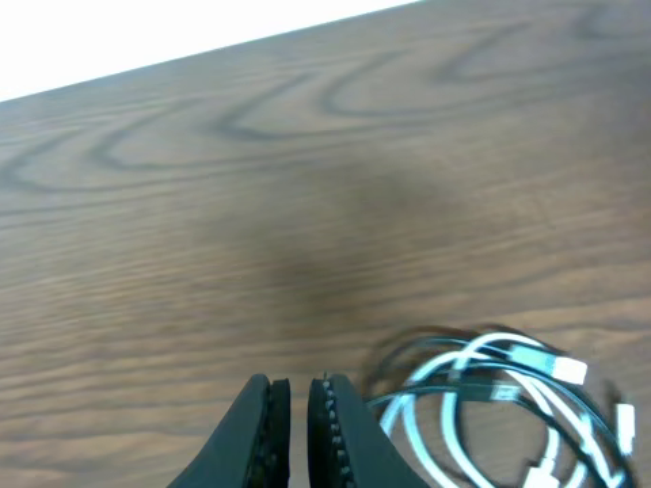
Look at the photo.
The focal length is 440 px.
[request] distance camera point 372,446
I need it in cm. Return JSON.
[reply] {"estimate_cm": 6.3}
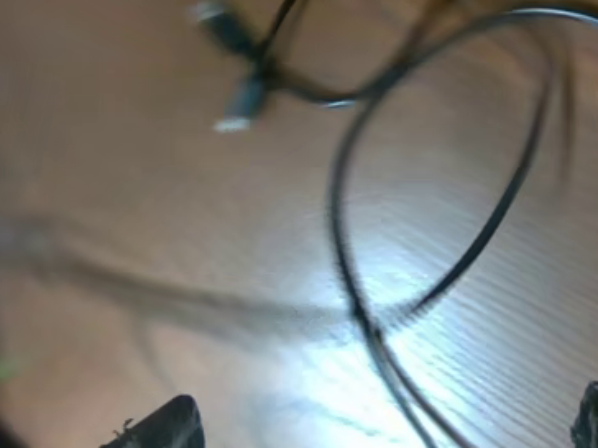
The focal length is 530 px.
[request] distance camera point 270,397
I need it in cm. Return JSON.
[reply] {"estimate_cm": 30.2}
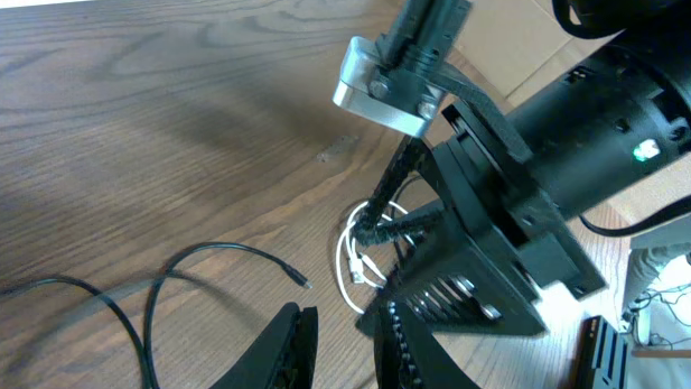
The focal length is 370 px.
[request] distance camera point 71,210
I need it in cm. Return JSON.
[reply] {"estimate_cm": 30.0}
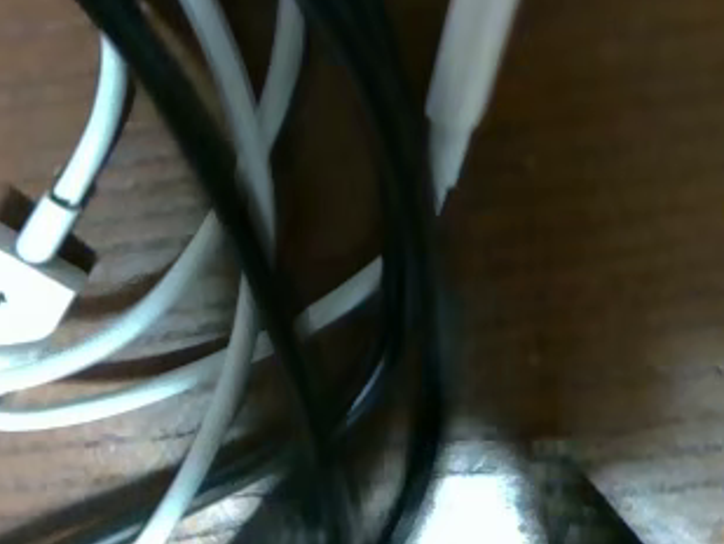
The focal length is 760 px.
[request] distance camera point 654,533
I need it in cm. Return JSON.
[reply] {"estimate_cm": 9.8}
